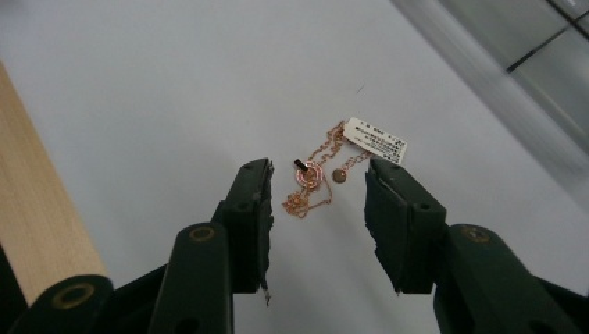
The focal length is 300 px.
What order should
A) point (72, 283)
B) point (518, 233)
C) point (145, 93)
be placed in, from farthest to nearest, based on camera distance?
1. point (145, 93)
2. point (518, 233)
3. point (72, 283)

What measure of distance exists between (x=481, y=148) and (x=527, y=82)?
4.2cm

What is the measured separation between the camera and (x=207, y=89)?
15.9 cm

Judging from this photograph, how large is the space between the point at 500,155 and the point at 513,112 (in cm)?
2.3

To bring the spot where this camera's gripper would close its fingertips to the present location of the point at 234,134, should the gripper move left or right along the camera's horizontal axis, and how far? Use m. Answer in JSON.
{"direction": "left", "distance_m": 0.039}

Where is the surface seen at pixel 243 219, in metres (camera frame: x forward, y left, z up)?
(0.073, 0.012, -0.013)

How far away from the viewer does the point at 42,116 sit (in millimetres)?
163

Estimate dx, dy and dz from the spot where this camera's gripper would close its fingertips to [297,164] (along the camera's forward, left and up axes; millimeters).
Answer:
(34, 7, 7)

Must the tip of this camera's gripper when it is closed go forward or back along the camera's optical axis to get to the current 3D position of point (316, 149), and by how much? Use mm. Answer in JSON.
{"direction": "forward", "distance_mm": 38}

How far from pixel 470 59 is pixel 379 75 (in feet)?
0.156

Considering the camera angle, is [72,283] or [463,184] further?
[463,184]

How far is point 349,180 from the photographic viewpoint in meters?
0.147

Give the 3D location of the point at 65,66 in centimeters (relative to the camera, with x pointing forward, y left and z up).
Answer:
(16.7, 12.7, 5.6)

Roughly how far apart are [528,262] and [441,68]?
3.96 inches

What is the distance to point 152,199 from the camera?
0.493 feet

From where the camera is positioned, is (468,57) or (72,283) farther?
(468,57)

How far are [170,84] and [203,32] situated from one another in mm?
34

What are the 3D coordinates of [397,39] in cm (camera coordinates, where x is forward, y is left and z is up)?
(15.8, -5.5, 6.7)

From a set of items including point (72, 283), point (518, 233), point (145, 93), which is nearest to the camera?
point (72, 283)

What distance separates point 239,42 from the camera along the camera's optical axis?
0.532ft

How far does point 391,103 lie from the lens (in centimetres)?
15.2

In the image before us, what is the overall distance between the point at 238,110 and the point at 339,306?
0.349 feet

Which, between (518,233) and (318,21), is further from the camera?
(318,21)

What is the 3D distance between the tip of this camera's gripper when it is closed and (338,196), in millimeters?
36

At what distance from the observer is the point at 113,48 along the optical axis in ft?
0.550

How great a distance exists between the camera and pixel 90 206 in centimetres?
15.1

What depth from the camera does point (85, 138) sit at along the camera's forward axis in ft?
0.521
